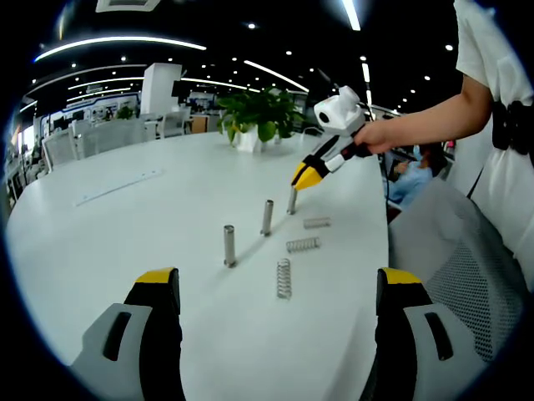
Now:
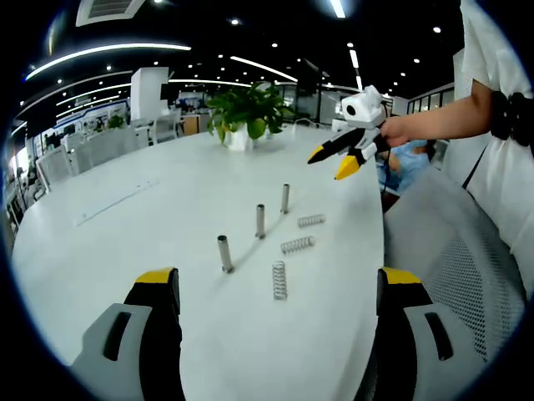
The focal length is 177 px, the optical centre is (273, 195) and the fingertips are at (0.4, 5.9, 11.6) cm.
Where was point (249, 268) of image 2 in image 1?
[252, 264]
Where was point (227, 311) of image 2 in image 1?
[227, 305]
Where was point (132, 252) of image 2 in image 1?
[131, 239]
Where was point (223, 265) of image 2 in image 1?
[225, 258]
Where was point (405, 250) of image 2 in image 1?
[410, 256]
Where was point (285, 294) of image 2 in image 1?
[289, 293]
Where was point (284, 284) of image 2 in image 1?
[289, 282]
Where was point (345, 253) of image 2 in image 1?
[349, 256]
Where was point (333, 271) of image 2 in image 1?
[337, 272]
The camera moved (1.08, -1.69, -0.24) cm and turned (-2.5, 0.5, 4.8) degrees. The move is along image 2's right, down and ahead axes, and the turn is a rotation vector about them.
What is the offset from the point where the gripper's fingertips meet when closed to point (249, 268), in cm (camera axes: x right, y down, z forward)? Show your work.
In image 1: (252, 264)
Lens distortion: too large to triangulate
Estimated depth ~ 22.1 cm
Right of the camera ~ -3.3 cm
Down from the camera ~ 9.8 cm
From the fingertips = (right, down, depth) - fingertips = (-3.3, 9.8, 22.1) - (0.4, 5.9, 11.6) = (-3.7, 3.9, 10.5) cm
Is that point where the fingertips would close? no
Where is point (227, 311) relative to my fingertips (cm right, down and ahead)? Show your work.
In image 1: (227, 305)
Lens distortion: too large to triangulate
Estimated depth ~ 16.2 cm
Right of the camera ~ -5.2 cm
Down from the camera ~ 13.0 cm
From the fingertips = (right, down, depth) - fingertips = (-5.2, 13.0, 16.2) - (0.4, 5.9, 11.6) = (-5.6, 7.1, 4.6) cm
Is that point where the fingertips would close? no
